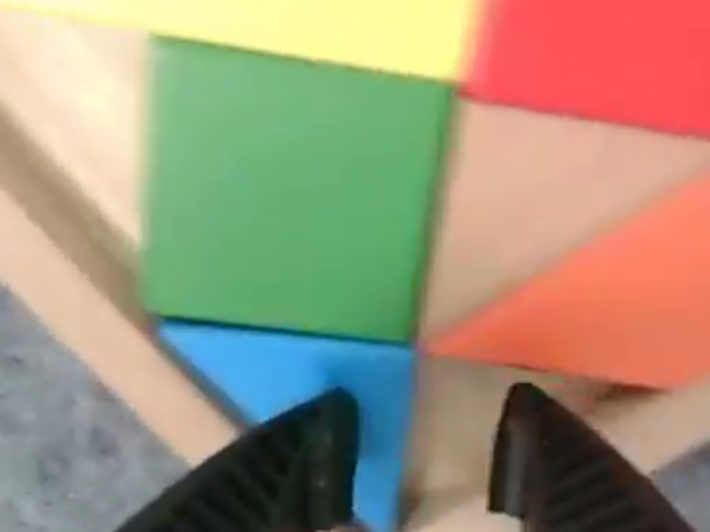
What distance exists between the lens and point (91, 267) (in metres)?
0.128

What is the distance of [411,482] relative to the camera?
142mm

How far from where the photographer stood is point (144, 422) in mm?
145

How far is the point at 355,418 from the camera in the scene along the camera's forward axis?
0.129 m

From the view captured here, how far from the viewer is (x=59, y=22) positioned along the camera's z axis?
0.118 m

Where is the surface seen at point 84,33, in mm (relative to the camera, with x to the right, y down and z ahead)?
(-36, -31, 118)

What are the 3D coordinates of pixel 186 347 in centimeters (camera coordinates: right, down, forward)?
(-2.5, 1.2, 13.1)

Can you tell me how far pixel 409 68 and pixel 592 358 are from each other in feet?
0.158

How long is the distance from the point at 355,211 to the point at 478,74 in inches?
0.97

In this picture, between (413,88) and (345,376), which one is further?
(345,376)

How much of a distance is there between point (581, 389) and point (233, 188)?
0.061m

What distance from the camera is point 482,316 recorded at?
121mm

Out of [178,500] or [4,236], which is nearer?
[178,500]

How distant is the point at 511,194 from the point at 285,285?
3.4 cm

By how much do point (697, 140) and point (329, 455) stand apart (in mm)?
61

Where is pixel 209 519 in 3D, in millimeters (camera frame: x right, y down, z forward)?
(-16, 28, 98)

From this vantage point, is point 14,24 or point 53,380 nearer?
point 14,24

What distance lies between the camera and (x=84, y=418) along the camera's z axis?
0.476 feet

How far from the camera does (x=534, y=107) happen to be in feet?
0.350

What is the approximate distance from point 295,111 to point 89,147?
3.3 cm

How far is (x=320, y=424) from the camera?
116mm
